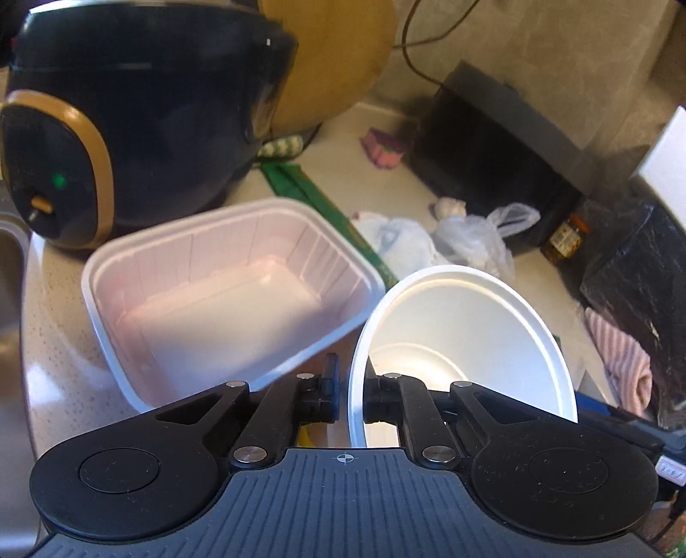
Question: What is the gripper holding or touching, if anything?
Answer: A white bowl

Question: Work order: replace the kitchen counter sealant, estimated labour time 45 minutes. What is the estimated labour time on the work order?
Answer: 45 minutes

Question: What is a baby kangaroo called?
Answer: A joey

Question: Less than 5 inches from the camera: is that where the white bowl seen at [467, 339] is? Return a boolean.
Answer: false

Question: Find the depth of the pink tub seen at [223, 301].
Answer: 8.8 inches

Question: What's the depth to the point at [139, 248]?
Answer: 6.3 inches

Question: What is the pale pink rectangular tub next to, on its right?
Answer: The pale pink tub is next to a white bowl.

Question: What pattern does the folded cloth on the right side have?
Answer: Stripes

